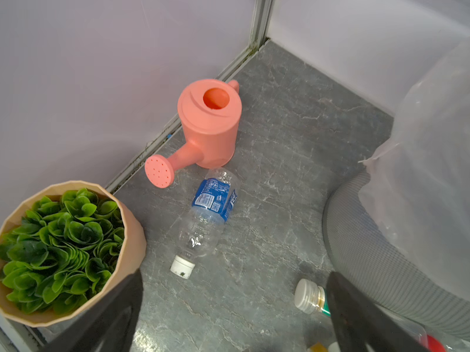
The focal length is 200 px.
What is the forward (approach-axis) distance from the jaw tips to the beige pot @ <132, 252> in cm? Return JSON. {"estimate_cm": 11.8}
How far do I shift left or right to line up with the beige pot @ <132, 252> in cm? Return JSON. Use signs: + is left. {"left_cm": 11.7}
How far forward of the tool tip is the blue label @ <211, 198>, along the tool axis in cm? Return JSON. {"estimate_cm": 19.5}
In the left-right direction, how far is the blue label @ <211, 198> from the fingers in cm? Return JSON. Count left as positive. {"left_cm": 2.4}
